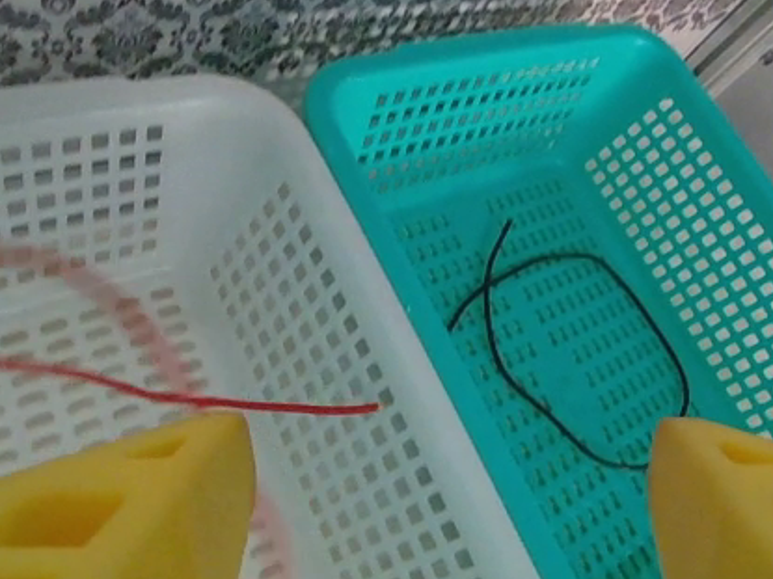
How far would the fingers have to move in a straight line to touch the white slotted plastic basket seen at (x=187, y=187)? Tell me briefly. The white slotted plastic basket seen at (x=187, y=187) is 26cm away.
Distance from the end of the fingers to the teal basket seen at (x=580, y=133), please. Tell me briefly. Roughly 42cm.
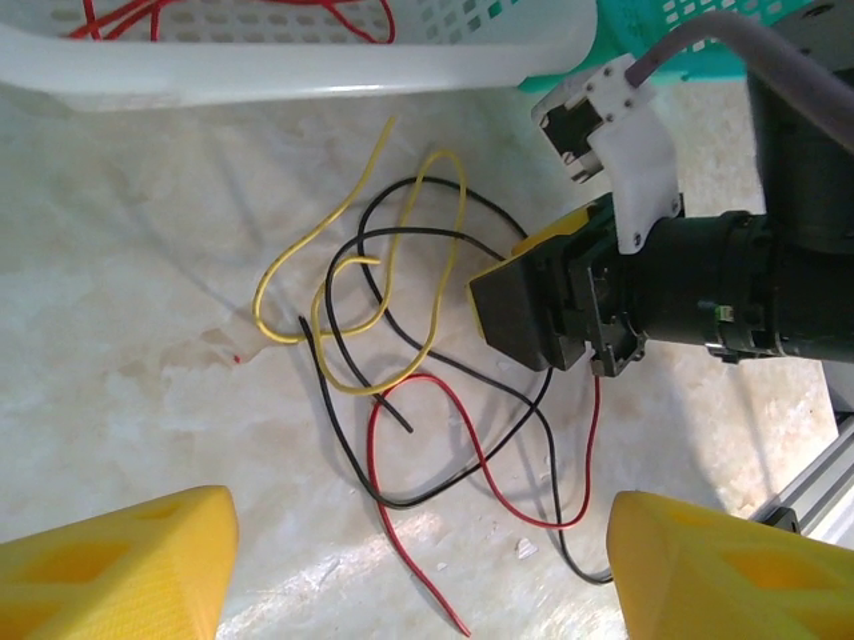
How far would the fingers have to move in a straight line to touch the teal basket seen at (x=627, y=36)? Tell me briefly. The teal basket seen at (x=627, y=36) is 26cm away.
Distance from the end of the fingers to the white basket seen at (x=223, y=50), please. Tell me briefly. Roughly 14cm.
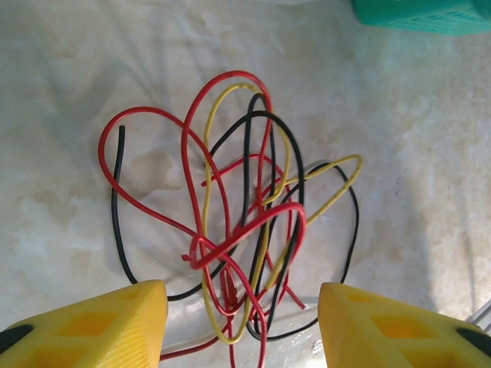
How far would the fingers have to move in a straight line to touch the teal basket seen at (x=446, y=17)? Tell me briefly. The teal basket is 28cm away.
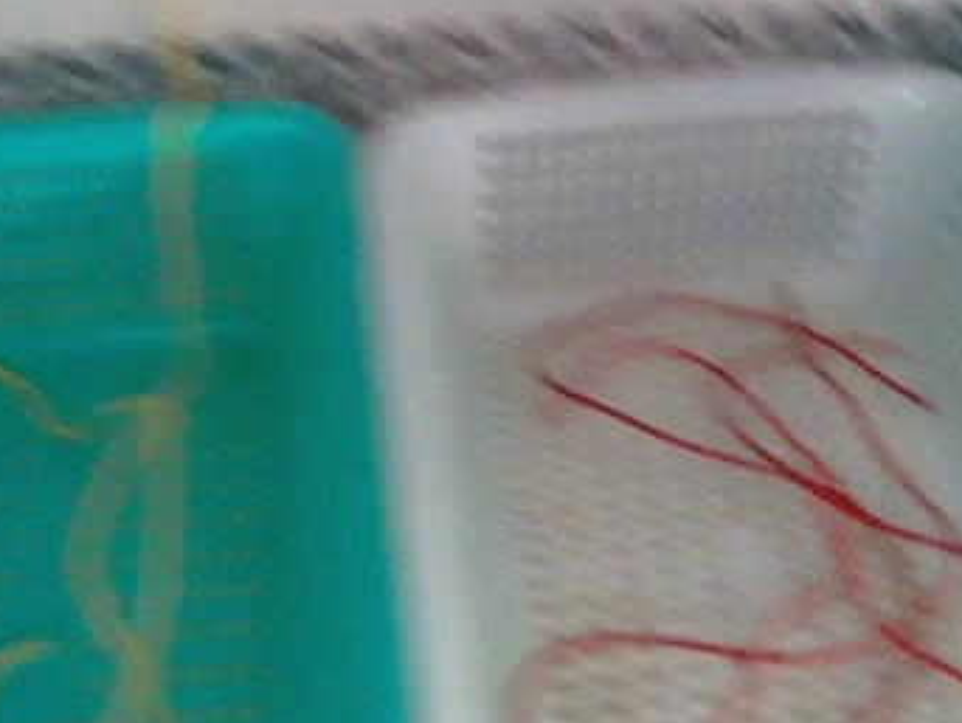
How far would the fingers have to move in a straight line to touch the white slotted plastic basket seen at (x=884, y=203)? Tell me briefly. The white slotted plastic basket is 44cm away.
